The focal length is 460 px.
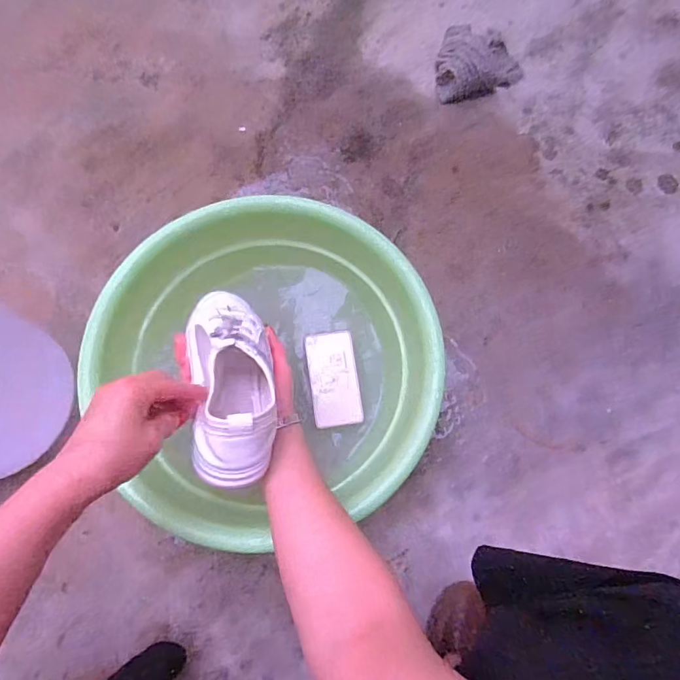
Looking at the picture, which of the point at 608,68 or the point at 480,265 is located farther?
the point at 608,68

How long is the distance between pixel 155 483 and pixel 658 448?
0.62 metres

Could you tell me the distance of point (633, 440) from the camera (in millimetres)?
601

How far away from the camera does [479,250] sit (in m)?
0.67

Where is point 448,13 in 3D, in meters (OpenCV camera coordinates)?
(0.189, -0.568, 0.795)

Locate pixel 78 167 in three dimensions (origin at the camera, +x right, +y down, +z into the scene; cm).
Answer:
(-40.1, -26.5, 70.1)

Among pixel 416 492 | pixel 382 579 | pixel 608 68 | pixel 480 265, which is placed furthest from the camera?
pixel 608 68

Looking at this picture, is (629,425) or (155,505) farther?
(629,425)

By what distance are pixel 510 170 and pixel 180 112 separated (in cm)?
52.8

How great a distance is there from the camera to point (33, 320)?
24.76 inches

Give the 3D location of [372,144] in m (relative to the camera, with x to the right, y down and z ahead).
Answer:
(0.051, -0.306, 0.715)

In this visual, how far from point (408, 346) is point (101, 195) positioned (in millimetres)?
517

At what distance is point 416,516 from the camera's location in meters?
0.56

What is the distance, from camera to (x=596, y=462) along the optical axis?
591 millimetres

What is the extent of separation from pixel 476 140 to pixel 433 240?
0.19 m

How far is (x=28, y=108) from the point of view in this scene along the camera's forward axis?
2.402ft

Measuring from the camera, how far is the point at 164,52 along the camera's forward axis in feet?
2.47

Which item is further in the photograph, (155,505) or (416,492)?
(416,492)

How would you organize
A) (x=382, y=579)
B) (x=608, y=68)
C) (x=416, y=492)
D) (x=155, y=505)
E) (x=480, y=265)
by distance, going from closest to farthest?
(x=382, y=579)
(x=155, y=505)
(x=416, y=492)
(x=480, y=265)
(x=608, y=68)

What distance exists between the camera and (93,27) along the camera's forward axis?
0.77 meters

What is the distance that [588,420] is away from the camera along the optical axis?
1.994 feet

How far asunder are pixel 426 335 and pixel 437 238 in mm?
238

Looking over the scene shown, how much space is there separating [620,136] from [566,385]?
42.1 centimetres
